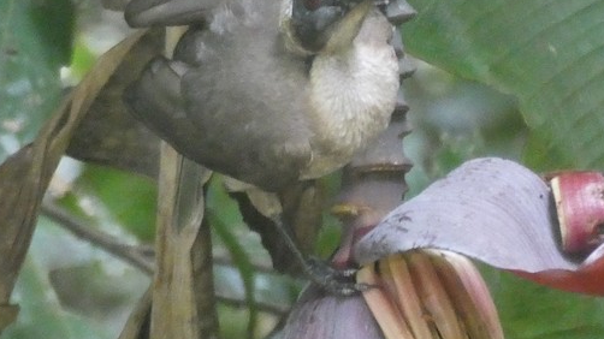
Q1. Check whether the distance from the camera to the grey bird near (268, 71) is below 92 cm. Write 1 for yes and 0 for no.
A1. 0

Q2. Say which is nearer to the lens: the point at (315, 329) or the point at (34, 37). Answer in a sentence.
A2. The point at (315, 329) sits closer.

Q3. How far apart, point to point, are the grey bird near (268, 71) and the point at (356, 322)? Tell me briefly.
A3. Close to 27.3 cm.

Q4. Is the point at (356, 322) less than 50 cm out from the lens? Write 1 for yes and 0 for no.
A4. 0

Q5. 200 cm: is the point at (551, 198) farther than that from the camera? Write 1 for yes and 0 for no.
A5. 0

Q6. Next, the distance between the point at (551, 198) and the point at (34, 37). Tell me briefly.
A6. Around 71.9 cm.

